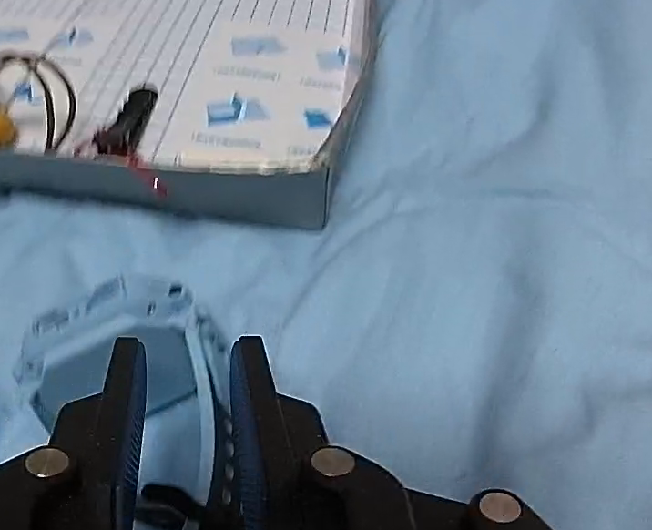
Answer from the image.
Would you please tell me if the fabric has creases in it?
Yes, it has creases.

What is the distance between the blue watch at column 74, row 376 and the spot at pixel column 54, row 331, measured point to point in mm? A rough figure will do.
13

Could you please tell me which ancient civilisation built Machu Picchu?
The Inca civilisation.

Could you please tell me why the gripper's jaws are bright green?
They aren't green; they're mostly black.

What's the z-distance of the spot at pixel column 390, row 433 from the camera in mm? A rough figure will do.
118

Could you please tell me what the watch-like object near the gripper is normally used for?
It is normally worn on the wrist to tell the time.

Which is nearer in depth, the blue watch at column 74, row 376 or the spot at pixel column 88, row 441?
spot at pixel column 88, row 441

